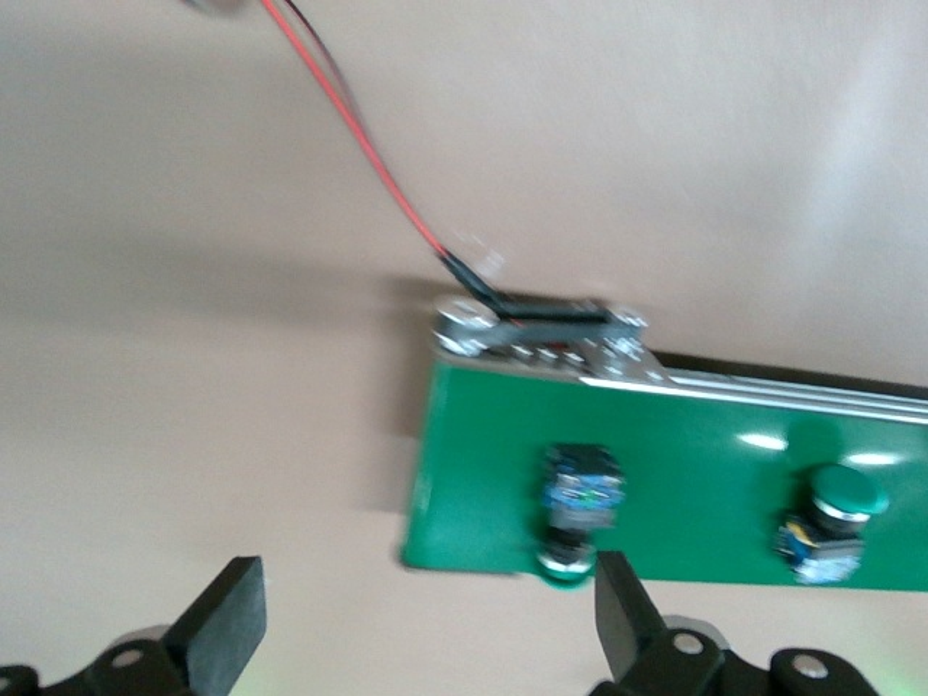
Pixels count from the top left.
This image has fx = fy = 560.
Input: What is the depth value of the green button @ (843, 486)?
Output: 350 mm.
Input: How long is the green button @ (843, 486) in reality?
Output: 47 mm.
